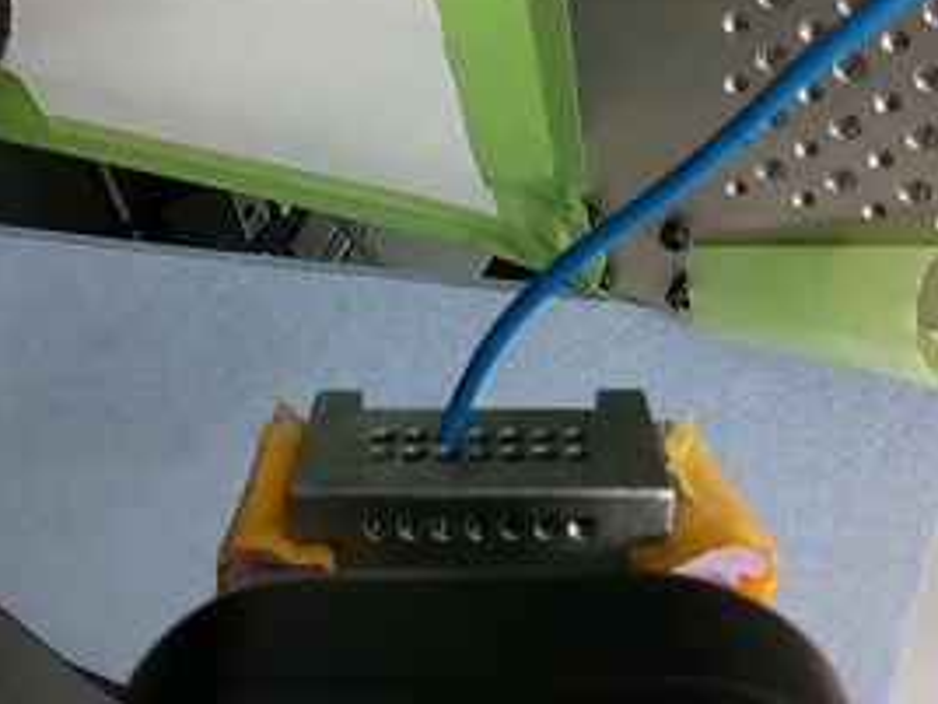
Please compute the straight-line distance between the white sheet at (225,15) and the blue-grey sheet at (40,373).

25.4 centimeters.

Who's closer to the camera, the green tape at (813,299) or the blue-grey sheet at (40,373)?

The green tape.

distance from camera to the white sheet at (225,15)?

37.8 centimeters.

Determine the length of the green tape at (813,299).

8.0 centimeters.

